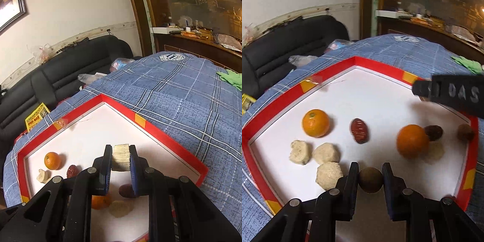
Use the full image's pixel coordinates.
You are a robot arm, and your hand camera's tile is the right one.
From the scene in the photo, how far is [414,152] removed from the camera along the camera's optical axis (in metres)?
0.115

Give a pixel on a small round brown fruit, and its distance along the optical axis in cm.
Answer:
(370, 180), 9.6 cm

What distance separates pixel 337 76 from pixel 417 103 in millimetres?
155

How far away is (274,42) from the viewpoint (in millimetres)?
693

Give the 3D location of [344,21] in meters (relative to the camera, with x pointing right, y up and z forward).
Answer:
(-0.213, 1.089, 1.121)

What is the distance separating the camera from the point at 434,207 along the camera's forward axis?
0.181 feet

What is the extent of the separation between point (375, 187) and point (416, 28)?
1001 millimetres

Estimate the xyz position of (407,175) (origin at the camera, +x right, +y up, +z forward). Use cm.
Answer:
(4.6, -5.5, 12.2)

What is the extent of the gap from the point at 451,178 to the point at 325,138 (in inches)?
6.15

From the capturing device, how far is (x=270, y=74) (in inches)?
29.15

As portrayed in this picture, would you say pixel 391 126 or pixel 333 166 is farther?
pixel 391 126

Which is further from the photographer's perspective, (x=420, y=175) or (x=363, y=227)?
(x=420, y=175)

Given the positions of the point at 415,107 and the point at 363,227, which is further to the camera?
the point at 415,107

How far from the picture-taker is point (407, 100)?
20.1 cm

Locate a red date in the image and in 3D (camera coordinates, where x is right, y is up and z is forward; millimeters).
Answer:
[359, 130], at (-3, -10, 139)

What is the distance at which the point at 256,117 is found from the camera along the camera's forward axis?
0.141 meters

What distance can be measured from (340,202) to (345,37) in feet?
4.360

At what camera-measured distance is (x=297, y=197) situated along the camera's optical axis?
4.06 inches

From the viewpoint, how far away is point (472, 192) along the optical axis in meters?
0.101
